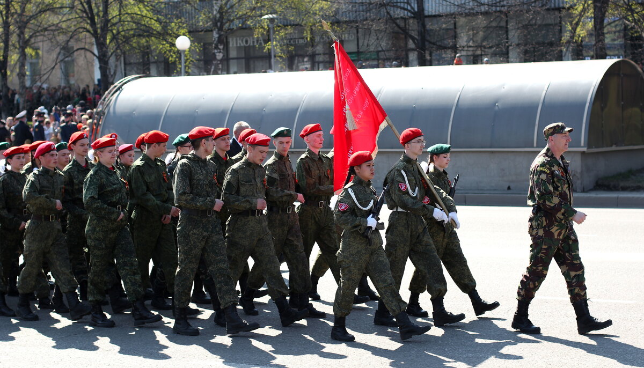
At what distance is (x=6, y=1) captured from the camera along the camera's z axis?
27.6 m

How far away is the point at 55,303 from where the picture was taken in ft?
28.2

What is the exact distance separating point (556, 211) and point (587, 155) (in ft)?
37.9

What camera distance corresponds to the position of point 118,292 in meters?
8.50

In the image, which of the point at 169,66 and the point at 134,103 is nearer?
the point at 134,103

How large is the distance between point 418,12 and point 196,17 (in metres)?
13.4

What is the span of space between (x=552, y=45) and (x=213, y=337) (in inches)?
991

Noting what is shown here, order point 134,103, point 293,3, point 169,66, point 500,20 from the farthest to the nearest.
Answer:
1. point 169,66
2. point 293,3
3. point 500,20
4. point 134,103

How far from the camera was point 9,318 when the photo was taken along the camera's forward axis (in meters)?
8.41

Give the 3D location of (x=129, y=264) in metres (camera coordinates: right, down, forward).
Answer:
(-1.84, 0.76, 7.88)

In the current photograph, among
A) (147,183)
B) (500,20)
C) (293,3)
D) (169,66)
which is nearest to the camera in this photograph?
(147,183)

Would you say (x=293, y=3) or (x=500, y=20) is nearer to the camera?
(x=500, y=20)

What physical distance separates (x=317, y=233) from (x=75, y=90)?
99.7ft

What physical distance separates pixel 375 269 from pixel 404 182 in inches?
34.5

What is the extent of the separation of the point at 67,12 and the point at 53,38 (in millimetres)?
1665

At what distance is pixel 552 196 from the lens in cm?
705

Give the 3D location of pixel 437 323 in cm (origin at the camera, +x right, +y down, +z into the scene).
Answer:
(105, 126, 752)

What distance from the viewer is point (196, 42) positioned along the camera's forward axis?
42406 millimetres

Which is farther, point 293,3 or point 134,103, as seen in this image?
point 293,3

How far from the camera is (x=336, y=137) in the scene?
8.59 m

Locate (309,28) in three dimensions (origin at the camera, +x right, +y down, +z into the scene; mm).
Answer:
(-552, -7105, 37844)

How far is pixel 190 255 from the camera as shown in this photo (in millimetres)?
7461

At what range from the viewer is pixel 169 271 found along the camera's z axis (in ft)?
27.4
